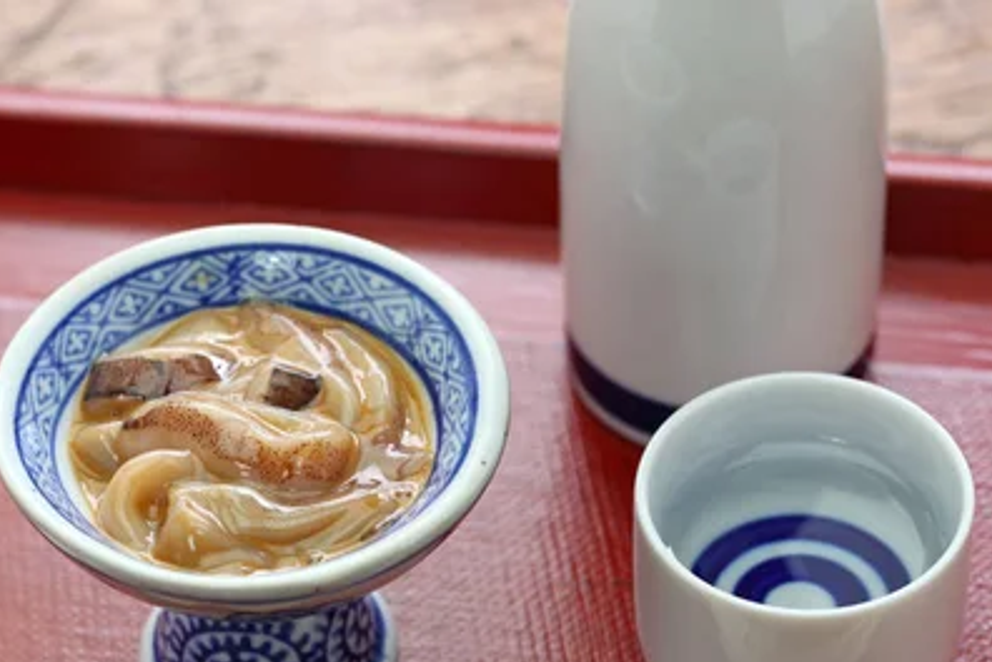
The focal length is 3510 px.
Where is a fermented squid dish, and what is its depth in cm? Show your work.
Location: (251, 440)
Opposite edges: (71, 452), (432, 427)
Apparent span = sqrt((432 - 71)^2 + (452 - 427)^2) = 362 px
Real span: about 5.5 cm
Distance = focal length * real span / apparent span = 3510 * 5.5 / 362 = 53.3 cm
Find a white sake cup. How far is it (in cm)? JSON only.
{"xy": [800, 560], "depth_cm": 56.9}
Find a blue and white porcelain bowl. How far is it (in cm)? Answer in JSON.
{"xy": [284, 615], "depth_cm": 52.3}
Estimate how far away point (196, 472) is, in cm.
53.7
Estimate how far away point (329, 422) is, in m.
0.541
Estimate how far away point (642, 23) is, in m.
0.558
